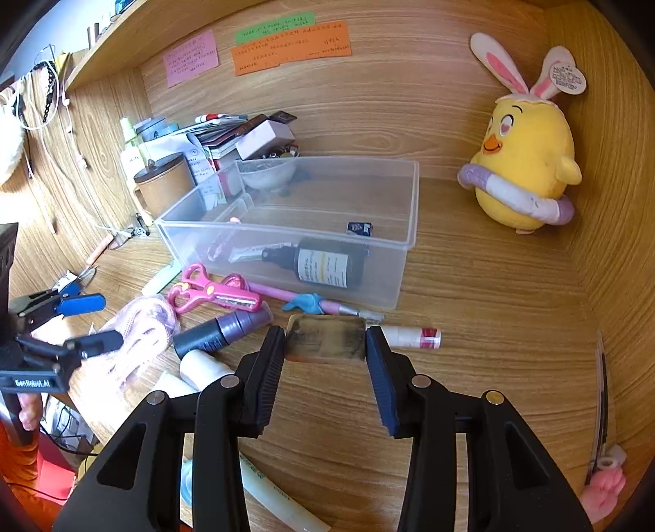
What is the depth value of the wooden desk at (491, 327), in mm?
174mm
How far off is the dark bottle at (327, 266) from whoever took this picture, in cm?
19.4cm
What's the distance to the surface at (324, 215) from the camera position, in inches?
12.7in
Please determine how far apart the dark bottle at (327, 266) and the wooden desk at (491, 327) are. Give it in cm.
14.8cm
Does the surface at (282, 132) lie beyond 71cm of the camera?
No
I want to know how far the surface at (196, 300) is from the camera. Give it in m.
0.221m
